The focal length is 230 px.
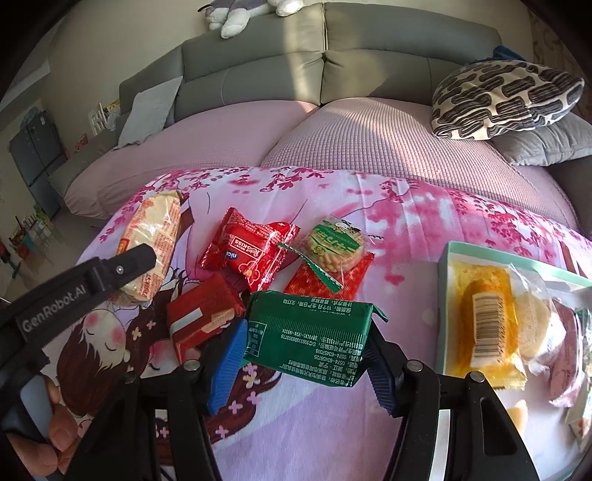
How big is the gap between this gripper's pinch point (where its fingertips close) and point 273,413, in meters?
0.074

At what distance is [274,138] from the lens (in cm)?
50.6

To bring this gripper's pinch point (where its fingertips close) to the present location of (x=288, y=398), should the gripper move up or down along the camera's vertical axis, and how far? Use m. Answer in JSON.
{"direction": "down", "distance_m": 0.061}

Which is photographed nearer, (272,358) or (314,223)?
(272,358)

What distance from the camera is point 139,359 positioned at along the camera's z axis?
6.60 inches

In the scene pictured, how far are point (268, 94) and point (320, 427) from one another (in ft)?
3.185

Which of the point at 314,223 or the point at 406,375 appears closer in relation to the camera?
the point at 406,375

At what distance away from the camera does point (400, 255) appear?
20.3 centimetres

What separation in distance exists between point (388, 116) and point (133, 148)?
3.342ft

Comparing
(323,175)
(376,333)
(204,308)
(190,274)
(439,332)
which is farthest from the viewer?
(323,175)

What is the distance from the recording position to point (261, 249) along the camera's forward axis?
193 mm

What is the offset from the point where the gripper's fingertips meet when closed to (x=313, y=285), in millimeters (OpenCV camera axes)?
(10, -17, 58)

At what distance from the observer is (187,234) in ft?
0.813

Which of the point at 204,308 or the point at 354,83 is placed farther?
the point at 354,83

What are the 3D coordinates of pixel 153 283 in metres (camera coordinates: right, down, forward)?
(-0.098, 0.015, 0.130)

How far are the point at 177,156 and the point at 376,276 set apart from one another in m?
0.567

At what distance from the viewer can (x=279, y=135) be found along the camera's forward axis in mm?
519

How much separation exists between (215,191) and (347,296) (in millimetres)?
242

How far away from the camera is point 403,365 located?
7.4 cm

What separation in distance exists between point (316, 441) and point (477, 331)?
128mm

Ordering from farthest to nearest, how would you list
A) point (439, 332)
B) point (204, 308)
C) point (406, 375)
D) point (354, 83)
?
point (354, 83) → point (204, 308) → point (439, 332) → point (406, 375)

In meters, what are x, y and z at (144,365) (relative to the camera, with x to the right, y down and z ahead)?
(-0.150, 0.100, 0.165)

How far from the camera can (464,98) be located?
28.0 cm

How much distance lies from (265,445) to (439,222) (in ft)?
0.883

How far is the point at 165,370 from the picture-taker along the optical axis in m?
0.161

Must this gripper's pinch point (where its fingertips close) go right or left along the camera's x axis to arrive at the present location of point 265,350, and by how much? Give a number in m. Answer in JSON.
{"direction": "left", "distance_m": 0.018}

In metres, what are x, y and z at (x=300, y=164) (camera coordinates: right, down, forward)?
(0.001, -0.165, 0.366)
